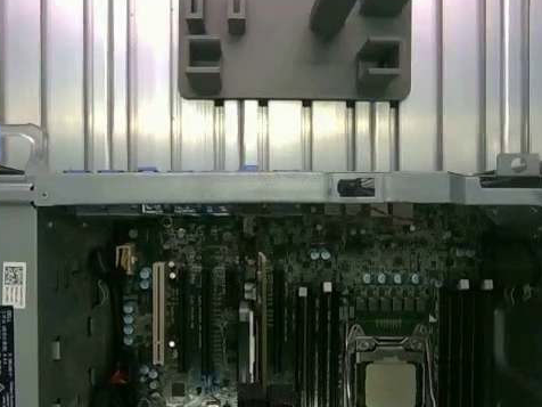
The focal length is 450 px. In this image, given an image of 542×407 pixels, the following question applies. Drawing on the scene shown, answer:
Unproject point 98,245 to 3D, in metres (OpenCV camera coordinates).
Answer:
(-0.133, 0.032, 0.338)

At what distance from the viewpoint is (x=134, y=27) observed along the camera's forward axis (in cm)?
41.2

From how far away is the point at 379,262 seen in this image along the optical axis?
396 millimetres

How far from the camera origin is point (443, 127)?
16.74 inches

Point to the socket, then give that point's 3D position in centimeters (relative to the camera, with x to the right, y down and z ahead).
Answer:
(392,384), at (10.3, 15.5, 38.4)

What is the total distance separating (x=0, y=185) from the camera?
23.4 centimetres

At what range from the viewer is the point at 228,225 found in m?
0.389

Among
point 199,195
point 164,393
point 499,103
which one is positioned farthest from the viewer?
point 499,103

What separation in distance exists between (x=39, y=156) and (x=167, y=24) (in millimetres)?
206

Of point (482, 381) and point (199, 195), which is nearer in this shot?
point (199, 195)

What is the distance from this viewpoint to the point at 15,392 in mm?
231

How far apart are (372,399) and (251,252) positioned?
0.163m

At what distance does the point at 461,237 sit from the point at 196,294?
235mm

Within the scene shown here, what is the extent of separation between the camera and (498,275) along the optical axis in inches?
15.64

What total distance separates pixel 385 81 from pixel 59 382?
340 millimetres

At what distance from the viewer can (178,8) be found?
1.362 ft

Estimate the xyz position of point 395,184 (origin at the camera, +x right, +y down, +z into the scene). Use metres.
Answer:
(0.066, -0.010, 0.246)

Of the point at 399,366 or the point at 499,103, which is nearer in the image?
the point at 399,366
